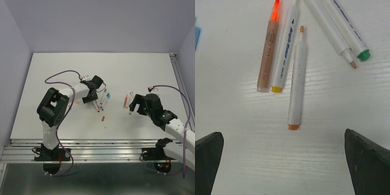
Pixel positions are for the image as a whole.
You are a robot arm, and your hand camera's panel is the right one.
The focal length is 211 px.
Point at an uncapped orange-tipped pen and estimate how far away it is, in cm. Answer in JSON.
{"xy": [297, 80], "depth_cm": 22.7}
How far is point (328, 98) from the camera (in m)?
0.224
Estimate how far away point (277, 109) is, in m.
0.246
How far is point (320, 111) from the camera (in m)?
0.228
